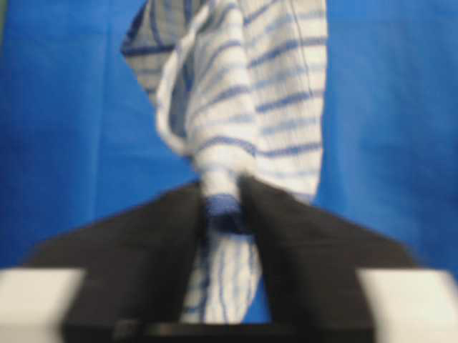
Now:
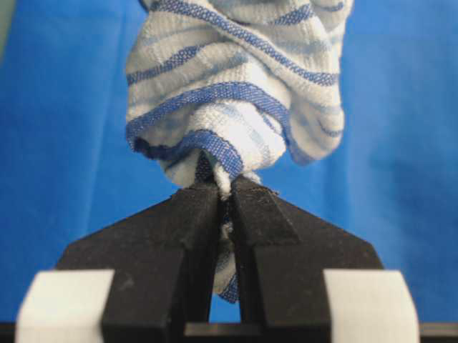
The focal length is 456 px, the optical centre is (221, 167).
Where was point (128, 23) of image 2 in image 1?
[114, 37]
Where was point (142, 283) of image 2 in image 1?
on the gripper
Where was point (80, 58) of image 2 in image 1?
[71, 77]
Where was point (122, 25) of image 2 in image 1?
[108, 39]
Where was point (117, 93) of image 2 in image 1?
[110, 108]
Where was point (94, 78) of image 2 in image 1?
[87, 96]
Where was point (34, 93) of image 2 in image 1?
[30, 117]
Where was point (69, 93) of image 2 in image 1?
[64, 112]
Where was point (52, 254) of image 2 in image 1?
hidden
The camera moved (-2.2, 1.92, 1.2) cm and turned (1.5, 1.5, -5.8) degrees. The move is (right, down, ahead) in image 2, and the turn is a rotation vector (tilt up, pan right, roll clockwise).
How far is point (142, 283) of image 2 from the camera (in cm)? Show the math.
Match in image 1: it moves with the camera, so can't triangulate
Estimated depth ≈ 8.0 cm
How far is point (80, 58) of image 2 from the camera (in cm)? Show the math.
Match in image 1: (71, 77)
Lens distortion: small
Corrected for the turn = (71, 77) rotated by (-1.5, -1.5, 5.8) degrees = (68, 73)
Disparity in y = 73 − 58 = 15 px
Pixels from centre = 73 − 167 = -94 px
Depth = (focal length × move down − pixels from centre × move ahead) / disparity = (456 × 1.92 − (-94) × 1.2) / 15 = (875.52 − (-112.8)) / 15 = 988.32 / 15 = 65.9 cm
